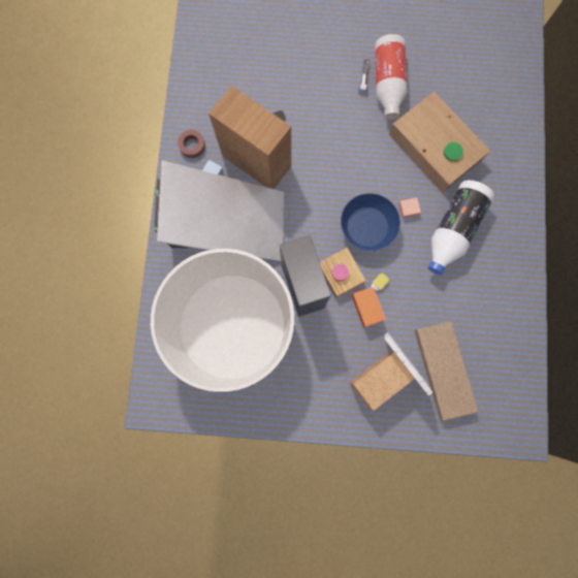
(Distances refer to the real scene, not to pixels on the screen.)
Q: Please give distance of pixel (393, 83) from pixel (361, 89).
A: 74mm
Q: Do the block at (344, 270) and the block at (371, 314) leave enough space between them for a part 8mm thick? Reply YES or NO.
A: YES
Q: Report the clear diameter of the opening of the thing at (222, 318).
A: 228mm
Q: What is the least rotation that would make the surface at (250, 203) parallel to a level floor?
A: 35 degrees
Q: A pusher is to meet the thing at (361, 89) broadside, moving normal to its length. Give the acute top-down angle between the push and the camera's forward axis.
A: 82 degrees
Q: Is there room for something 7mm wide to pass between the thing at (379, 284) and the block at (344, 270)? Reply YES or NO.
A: YES
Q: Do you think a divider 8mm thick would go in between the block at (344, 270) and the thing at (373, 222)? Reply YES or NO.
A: YES
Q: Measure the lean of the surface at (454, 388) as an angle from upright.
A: 90 degrees
